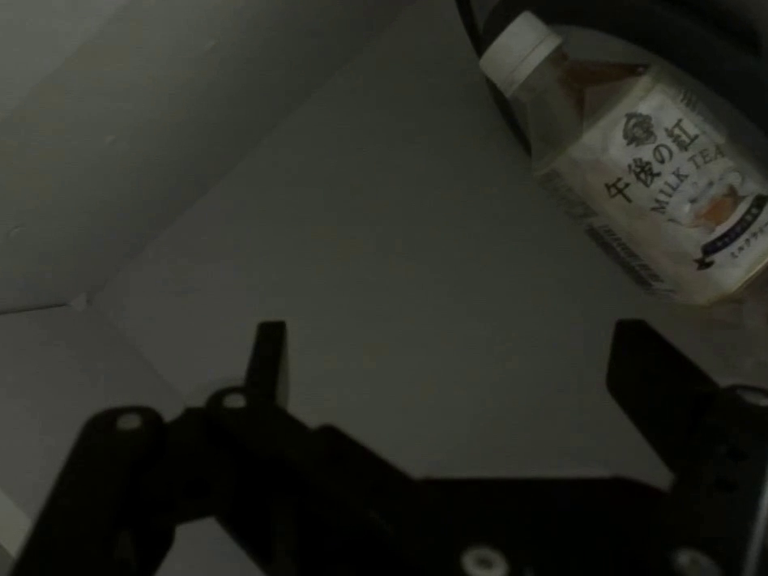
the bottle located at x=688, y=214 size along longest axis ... 13.9cm
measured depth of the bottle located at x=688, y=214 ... 22.9cm
